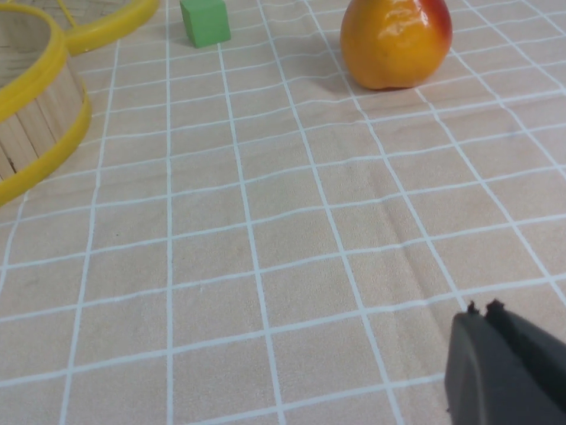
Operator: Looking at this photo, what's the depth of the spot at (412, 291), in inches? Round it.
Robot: ~11 inches
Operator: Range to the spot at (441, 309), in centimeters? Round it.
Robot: ~27 centimeters
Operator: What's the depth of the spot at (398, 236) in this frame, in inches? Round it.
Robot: ~12 inches
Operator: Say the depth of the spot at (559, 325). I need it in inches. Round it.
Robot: ~10 inches
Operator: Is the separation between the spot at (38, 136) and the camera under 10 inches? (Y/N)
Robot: N
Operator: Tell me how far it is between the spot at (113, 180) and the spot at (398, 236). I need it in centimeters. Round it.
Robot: ~20 centimeters
